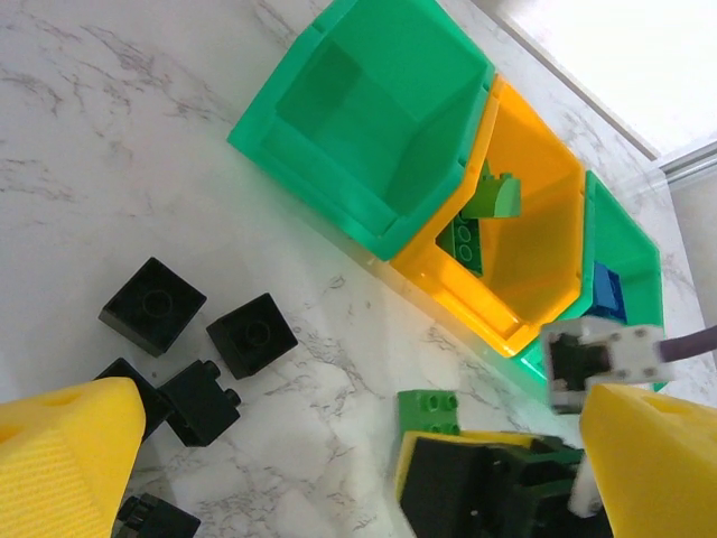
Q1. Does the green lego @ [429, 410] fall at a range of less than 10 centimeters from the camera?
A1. nope

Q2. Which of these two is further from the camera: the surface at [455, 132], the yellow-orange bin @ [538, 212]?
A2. the yellow-orange bin @ [538, 212]

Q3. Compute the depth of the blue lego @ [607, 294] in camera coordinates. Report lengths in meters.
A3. 0.352 meters

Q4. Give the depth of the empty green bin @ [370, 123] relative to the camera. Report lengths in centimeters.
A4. 35.0 centimeters

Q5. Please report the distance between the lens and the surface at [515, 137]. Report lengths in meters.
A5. 0.358 meters

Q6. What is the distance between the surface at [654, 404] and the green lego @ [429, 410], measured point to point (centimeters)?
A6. 20.0 centimeters

